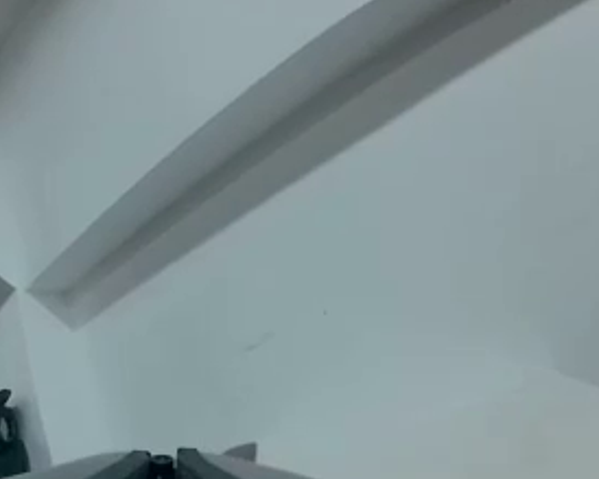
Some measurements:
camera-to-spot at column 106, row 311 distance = 88.6 cm
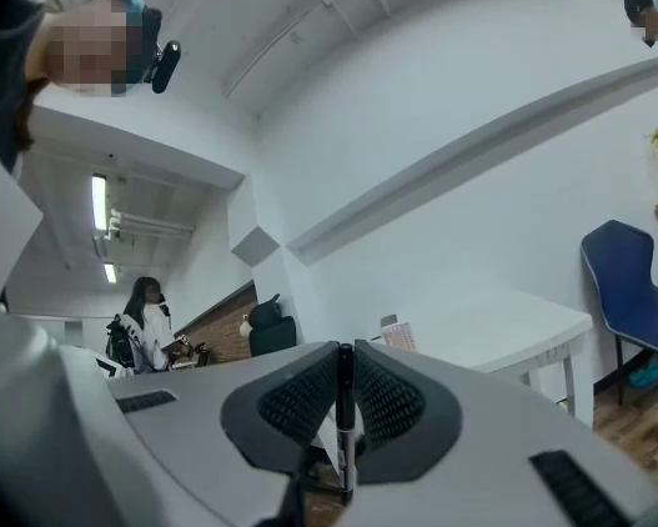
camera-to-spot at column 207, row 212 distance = 259.0 cm
